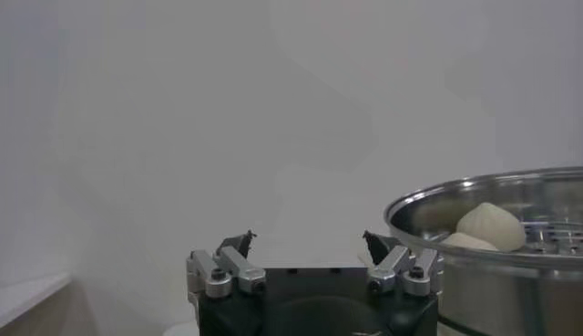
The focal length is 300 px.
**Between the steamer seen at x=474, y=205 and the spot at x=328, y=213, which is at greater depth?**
I'd go with the spot at x=328, y=213.

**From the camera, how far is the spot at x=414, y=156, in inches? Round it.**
27 in or so.

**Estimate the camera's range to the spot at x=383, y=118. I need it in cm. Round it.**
It's about 66 cm away.

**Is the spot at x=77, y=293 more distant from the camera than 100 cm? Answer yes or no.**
no

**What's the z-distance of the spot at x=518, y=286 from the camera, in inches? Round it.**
8 in from the camera.

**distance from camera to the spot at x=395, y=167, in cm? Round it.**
Depth: 67 cm.

